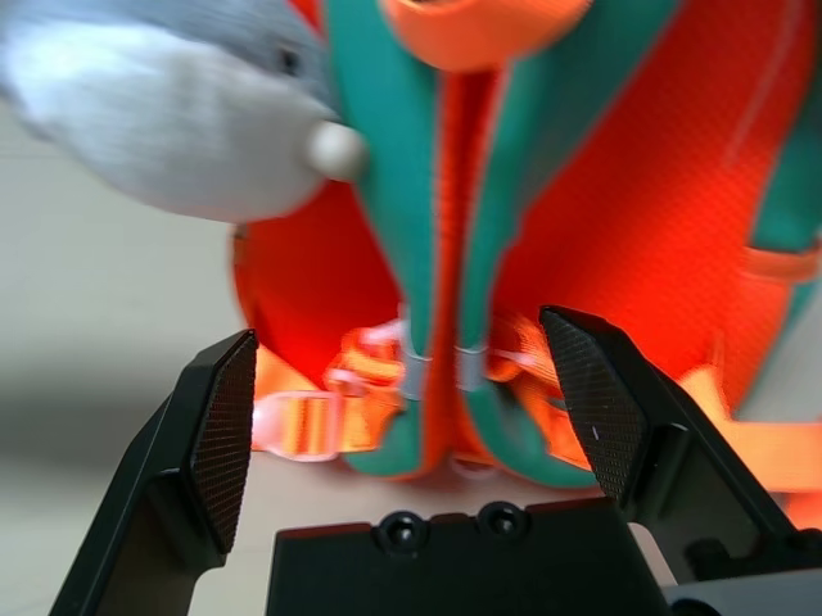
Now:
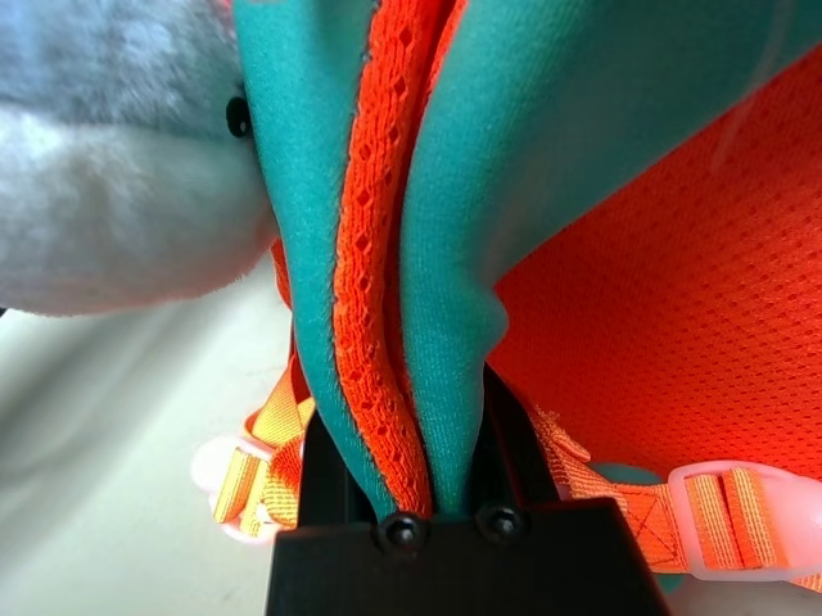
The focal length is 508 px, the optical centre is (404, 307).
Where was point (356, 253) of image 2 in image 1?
moved
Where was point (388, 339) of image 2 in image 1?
moved
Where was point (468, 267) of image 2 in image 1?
moved
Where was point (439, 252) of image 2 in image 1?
moved
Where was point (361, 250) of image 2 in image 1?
moved
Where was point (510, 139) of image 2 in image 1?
moved
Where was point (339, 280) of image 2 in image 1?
moved
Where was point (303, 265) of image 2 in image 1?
moved
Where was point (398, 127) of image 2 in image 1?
moved
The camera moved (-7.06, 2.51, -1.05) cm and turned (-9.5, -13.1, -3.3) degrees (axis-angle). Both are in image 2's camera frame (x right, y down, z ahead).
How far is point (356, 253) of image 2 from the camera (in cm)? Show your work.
In image 1: it moved, so can't triangulate
Depth by eye ≈ 6.8 cm
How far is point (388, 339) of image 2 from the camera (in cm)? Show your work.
In image 1: it moved, so can't triangulate
Depth by eye ≈ 7.6 cm
